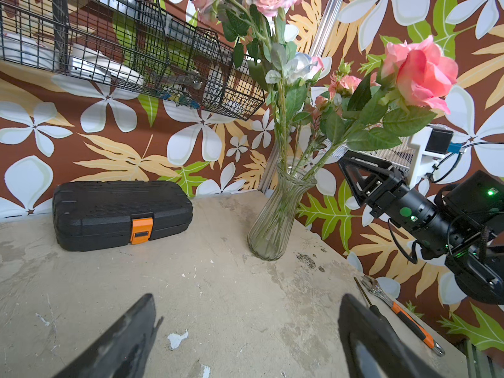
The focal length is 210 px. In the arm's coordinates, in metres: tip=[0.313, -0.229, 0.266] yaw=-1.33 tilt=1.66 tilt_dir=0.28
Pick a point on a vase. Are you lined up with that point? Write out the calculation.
Vase: at (271, 230)
Going straight down, the gripper lands: below the image
Offset right in the image ~ 0.113 m
Offset up in the image ~ 0.361 m
Image right, in the arm's axes = (cos(yaw), sin(yaw)) = (cos(-1.33), sin(-1.33)) = (0.238, -0.971)
Image up, in the arm's axes = (-sin(yaw), cos(yaw)) = (0.971, 0.238)
Move = offset right * image right + offset up * image up = 0.113 * (0.238, -0.971) + 0.361 * (0.971, 0.238) = (0.377, -0.024) m
Target = tip + move = (0.313, -0.229) + (0.377, -0.024) = (0.690, -0.253) m
Distance to move = sqrt(0.377**2 + (-0.024)**2) = 0.378 m
Lined up (within 0.02 m)? 0.378 >= 0.02, so no
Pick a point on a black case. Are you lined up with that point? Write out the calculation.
Black case: at (94, 208)
Going straight down, the gripper lands: below the image
Offset right in the image ~ -0.231 m
Offset up in the image ~ 0.270 m
Image right, in the arm's axes = (cos(yaw), sin(yaw)) = (cos(-1.33), sin(-1.33)) = (0.238, -0.971)
Image up, in the arm's axes = (-sin(yaw), cos(yaw)) = (0.971, 0.238)
Move = offset right * image right + offset up * image up = -0.231 * (0.238, -0.971) + 0.270 * (0.971, 0.238) = (0.207, 0.289) m
Target = tip + move = (0.313, -0.229) + (0.207, 0.289) = (0.520, 0.060) m
Distance to move = sqrt(0.207**2 + 0.289**2) = 0.355 m
Lined up (within 0.02 m)? 0.355 >= 0.02, so no
